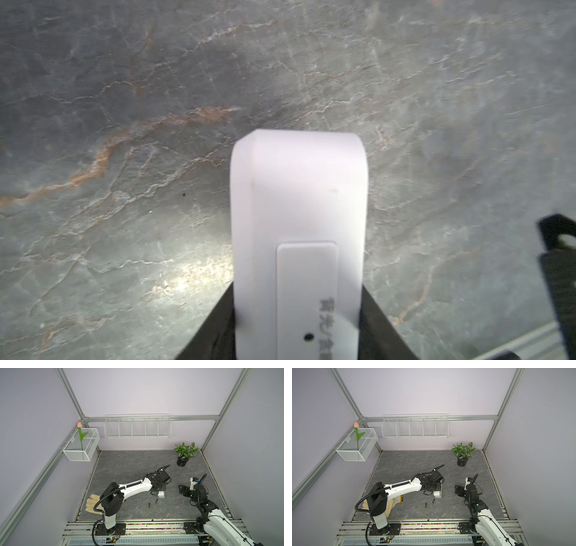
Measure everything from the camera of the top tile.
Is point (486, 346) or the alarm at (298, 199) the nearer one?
The alarm at (298, 199)
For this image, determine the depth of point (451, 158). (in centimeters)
22.4 cm
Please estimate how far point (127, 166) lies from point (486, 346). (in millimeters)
461 mm
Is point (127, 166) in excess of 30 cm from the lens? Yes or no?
No
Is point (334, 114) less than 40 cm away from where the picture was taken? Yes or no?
Yes
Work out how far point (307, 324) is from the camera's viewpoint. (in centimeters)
6.2 cm
